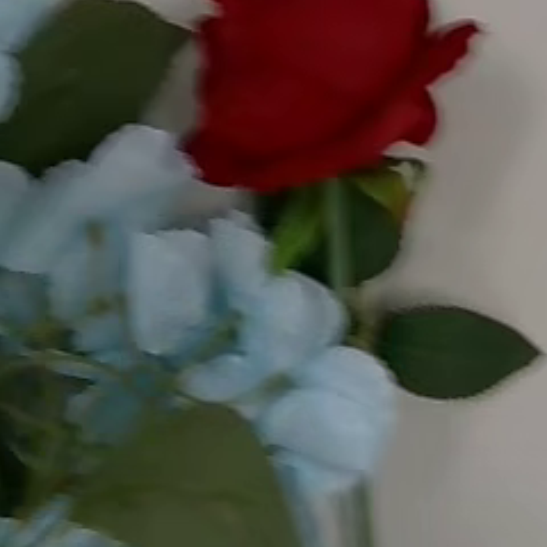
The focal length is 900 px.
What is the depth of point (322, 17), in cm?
24.6
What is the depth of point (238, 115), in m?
0.25
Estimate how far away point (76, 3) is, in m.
0.29
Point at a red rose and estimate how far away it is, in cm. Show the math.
Position in the image: (299, 74)
Edges: (204, 71), (434, 80)
Size in the image = √((434 - 204)² + (80 - 71)²) = 230 px
Actual size ≈ 6.5 cm
Depth = focal length × actual size / size in the image = 900 × 6.5 / 230 = 25.4 cm
